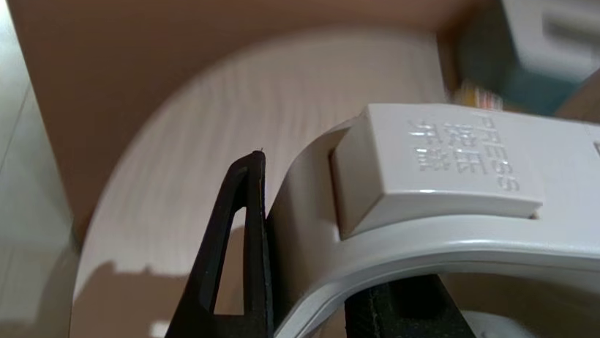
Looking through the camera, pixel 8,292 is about 110.6 centimetres away.
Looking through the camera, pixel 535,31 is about 45.7 centimetres away.
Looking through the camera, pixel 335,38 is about 54.1 centimetres away.
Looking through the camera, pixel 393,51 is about 54.9 centimetres away.
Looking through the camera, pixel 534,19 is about 46.9 centimetres away.
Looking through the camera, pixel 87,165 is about 77.3 centimetres away.
